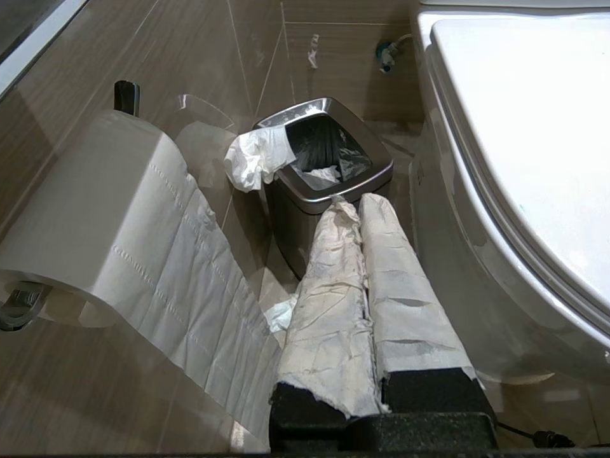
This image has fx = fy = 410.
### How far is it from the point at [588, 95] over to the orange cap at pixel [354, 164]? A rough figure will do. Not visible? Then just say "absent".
absent

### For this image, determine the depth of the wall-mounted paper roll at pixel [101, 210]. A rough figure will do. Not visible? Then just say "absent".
~0.20 m

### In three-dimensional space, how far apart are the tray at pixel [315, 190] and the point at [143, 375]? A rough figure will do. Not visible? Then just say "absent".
absent

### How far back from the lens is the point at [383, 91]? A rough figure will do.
~1.10 m

